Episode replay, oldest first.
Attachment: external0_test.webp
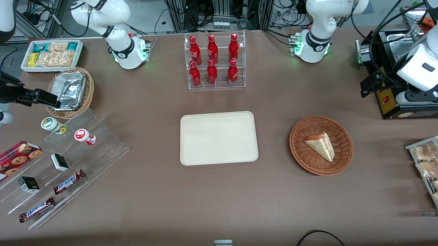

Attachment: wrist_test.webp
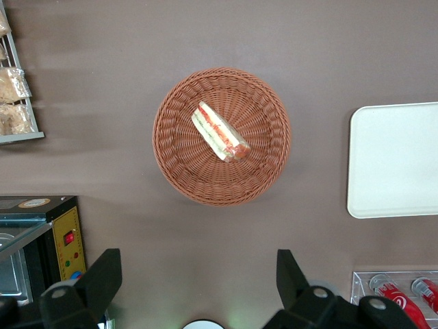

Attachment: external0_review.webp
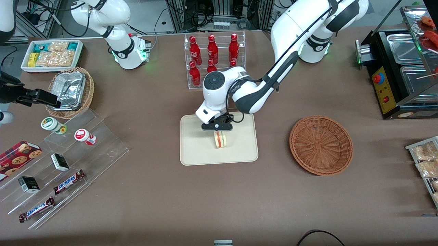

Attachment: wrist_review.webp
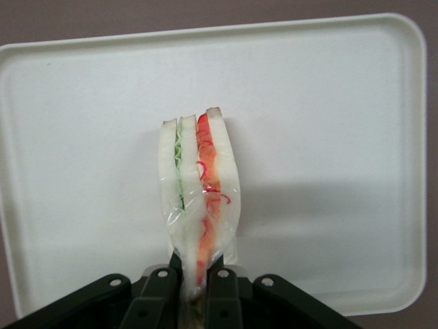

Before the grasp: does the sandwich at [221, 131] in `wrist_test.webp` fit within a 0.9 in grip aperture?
No
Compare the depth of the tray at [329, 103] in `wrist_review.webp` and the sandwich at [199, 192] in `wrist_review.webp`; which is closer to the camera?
sandwich
